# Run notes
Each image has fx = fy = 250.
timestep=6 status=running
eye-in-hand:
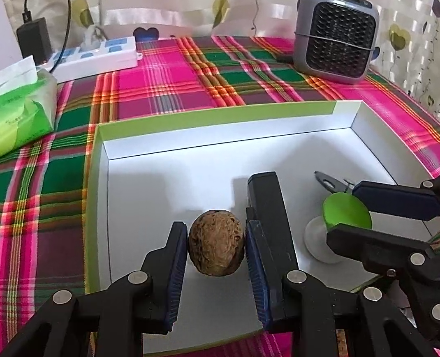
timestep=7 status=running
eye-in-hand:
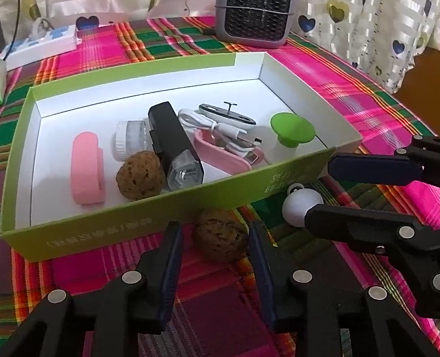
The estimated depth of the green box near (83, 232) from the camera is 0.11 meters.
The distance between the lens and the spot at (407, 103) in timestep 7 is 0.76 meters.
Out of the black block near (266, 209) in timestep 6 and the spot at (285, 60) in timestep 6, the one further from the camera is the spot at (285, 60) in timestep 6.
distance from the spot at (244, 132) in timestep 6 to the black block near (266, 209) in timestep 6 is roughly 0.09 meters
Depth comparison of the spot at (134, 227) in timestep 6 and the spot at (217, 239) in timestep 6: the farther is the spot at (134, 227) in timestep 6.
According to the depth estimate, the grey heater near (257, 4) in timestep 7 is 0.30 meters from the camera.
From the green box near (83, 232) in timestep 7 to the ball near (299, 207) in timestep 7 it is 0.12 meters.
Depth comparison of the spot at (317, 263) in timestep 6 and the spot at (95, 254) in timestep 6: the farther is the spot at (317, 263) in timestep 6.
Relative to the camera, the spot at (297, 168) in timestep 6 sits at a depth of 0.19 meters.
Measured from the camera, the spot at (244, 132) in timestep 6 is 0.20 meters away.
